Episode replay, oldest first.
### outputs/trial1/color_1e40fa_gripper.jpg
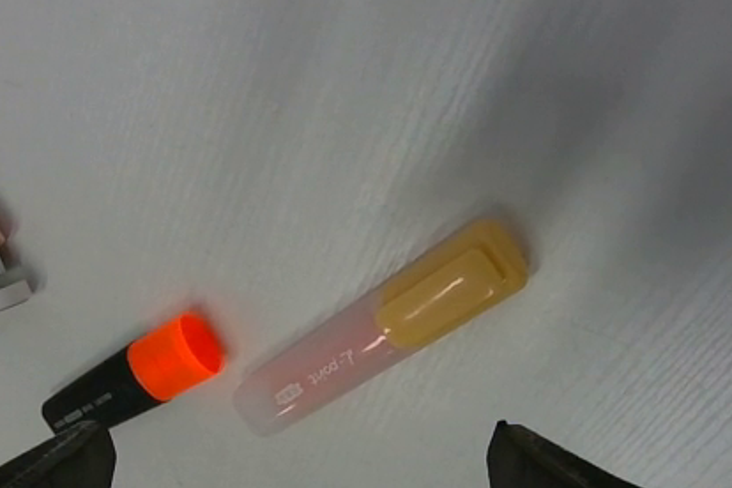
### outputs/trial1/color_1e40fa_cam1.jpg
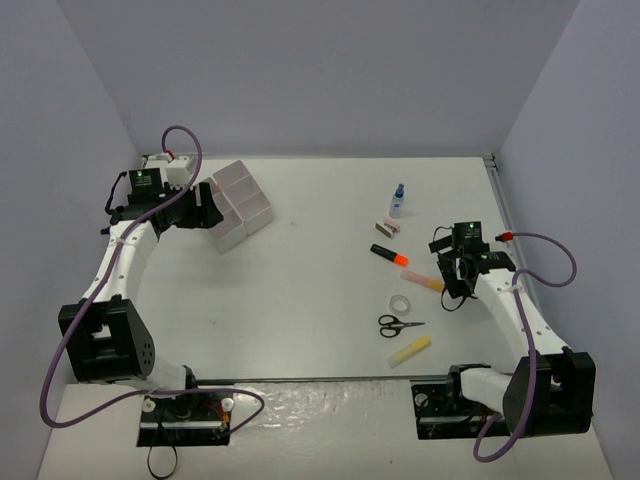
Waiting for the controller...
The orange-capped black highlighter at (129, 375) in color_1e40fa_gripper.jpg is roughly 2.6 cm across.
